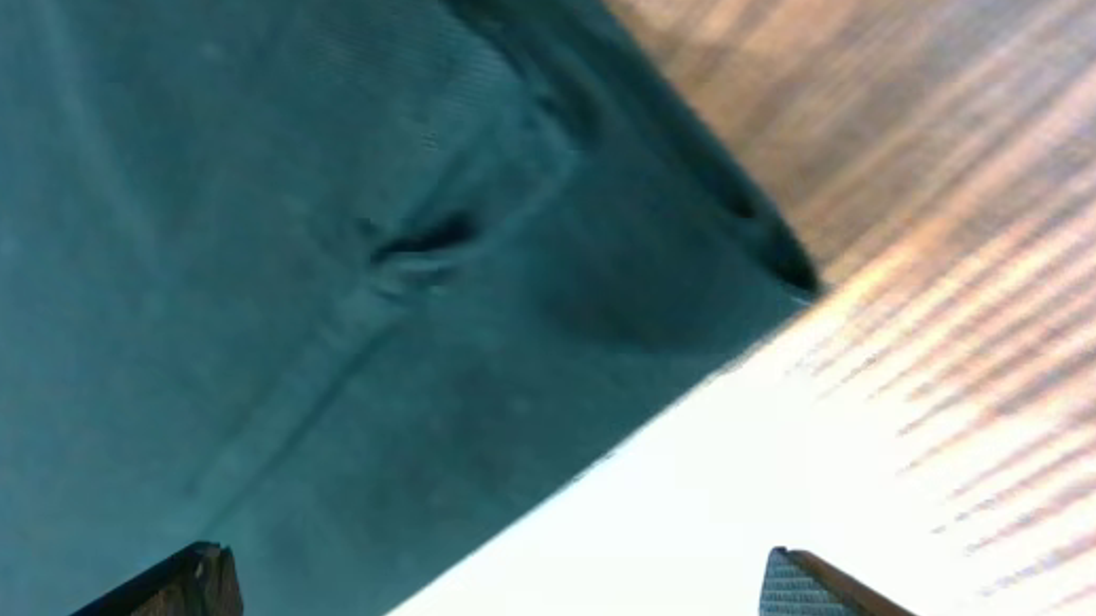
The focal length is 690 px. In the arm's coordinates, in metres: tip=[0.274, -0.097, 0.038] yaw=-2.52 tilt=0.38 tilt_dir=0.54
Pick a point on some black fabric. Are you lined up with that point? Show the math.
Black fabric: pixel (305, 240)
Going straight down, the gripper lands at: (593, 409)
Error right in the picture ≈ -0.067 m
Error up in the picture ≈ 0.027 m
Picture right, in the arm's axes = (cos(yaw), sin(yaw)) = (cos(-2.52), sin(-2.52)) = (-0.813, -0.582)
Picture up, in the arm's axes = (-sin(yaw), cos(yaw)) = (0.582, -0.813)
Move = error right × picture right + error up × picture up = -0.067 × (-0.813, -0.582) + 0.027 × (0.582, -0.813) = (0.070, 0.017) m
Goal = tip + move = (0.274, -0.097) + (0.070, 0.017) = (0.344, -0.080) m
Length of the move = √(0.070² + 0.017²) = 0.072 m
Lined up (within 0.02 m)? 0.072 ≥ 0.02, so no
